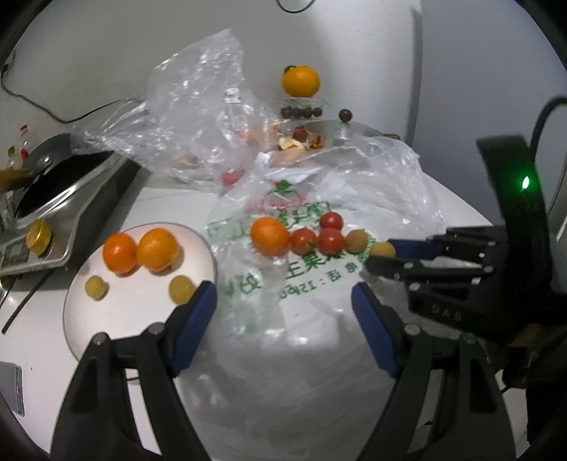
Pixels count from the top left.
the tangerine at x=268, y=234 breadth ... 43 millimeters
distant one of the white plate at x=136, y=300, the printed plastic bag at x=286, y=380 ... the white plate
